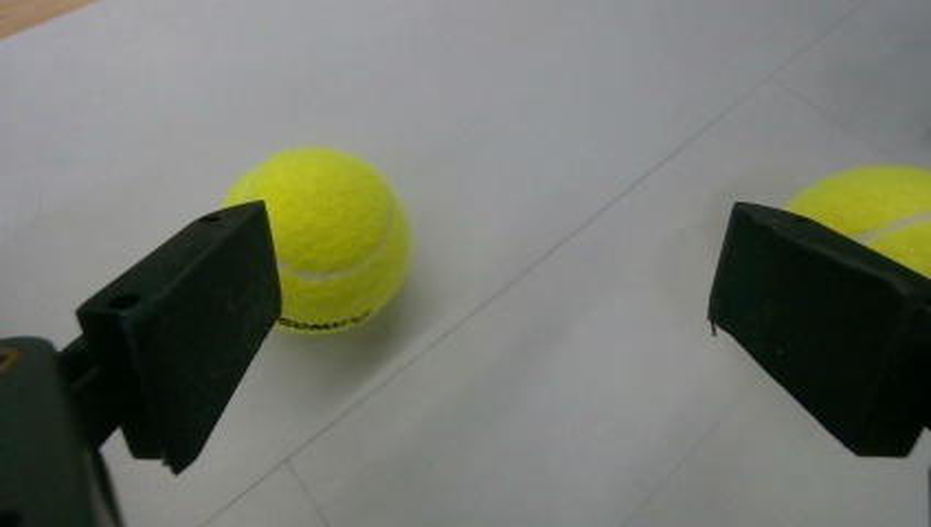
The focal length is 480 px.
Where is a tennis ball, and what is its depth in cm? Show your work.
Pixel: (341, 231)
Edges: (290, 150), (364, 319)
Span in the image = sqrt((364 - 290)**2 + (319 - 150)**2) = 184 px
Actual span ~ 6.1 cm
Depth = focal length * actual span / span in the image = 480 * 6.1 / 184 = 15.9 cm
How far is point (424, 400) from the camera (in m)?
0.178
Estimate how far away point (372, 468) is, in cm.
16.6
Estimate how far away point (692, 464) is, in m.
0.170
